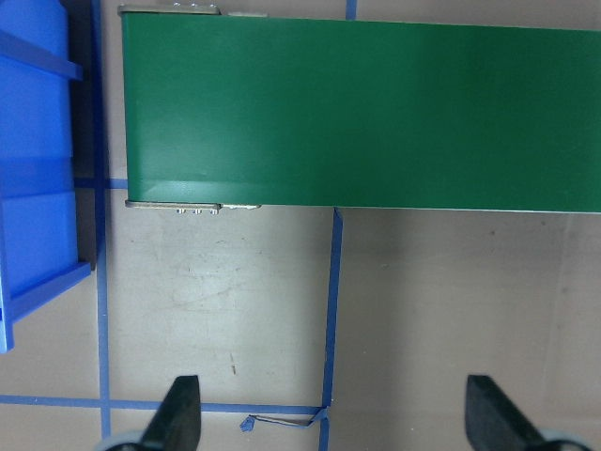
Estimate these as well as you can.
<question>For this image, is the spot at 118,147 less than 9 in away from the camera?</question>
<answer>no</answer>
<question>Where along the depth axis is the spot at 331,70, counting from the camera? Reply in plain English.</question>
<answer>The distance between the lens and the spot at 331,70 is 14 in.</answer>
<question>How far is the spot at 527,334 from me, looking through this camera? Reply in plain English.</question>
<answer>In camera coordinates, the spot at 527,334 has a depth of 18 in.</answer>
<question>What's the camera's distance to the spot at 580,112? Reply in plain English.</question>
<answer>Along the camera's viewing axis, the spot at 580,112 is 14 in out.</answer>
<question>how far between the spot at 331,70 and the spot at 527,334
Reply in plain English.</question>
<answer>The spot at 331,70 and the spot at 527,334 are 14 in apart.</answer>
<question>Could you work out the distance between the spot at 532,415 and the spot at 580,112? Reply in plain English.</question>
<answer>distance from the spot at 532,415 to the spot at 580,112 is roughly 13 in</answer>
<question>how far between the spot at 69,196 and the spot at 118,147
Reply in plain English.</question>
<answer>The real-world distance between the spot at 69,196 and the spot at 118,147 is approximately 3 in.</answer>
